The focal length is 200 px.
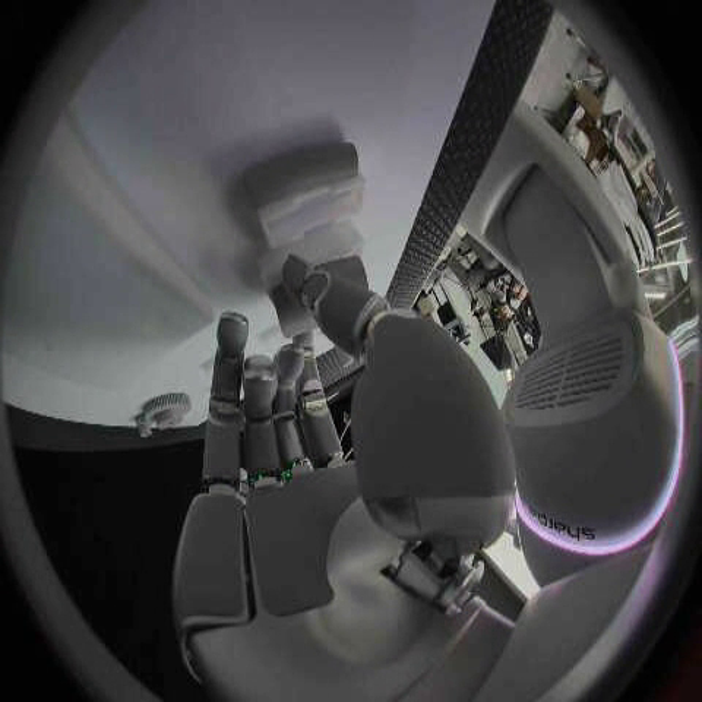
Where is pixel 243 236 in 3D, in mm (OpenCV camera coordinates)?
(-55, -49, 91)

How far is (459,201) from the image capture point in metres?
0.162

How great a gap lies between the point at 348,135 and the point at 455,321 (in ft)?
4.306

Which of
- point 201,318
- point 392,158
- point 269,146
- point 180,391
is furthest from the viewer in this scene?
point 180,391

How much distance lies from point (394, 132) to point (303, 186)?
55mm

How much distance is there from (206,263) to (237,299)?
0.038 m

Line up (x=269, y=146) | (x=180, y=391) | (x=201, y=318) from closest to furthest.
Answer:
(x=269, y=146)
(x=201, y=318)
(x=180, y=391)

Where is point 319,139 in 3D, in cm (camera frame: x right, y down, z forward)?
(-1.1, -7.4, 6.8)

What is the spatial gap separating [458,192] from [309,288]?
17.1 cm

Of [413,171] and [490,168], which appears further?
[490,168]

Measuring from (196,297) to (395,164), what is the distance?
0.139m

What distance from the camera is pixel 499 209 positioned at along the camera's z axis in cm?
23.2

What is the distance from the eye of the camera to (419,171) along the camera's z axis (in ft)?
0.351

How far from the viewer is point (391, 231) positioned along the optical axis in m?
0.150

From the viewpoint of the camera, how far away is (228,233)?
0.276 feet

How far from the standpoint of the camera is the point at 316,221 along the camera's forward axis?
3.76 inches

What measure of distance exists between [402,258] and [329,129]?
0.533ft

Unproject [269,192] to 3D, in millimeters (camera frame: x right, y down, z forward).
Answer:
(-32, -54, 71)

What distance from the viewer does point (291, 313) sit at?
0.117 meters

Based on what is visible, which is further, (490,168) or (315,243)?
(490,168)

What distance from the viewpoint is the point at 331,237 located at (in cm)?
11.4

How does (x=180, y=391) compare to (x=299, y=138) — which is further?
(x=180, y=391)

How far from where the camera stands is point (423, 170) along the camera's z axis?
107mm
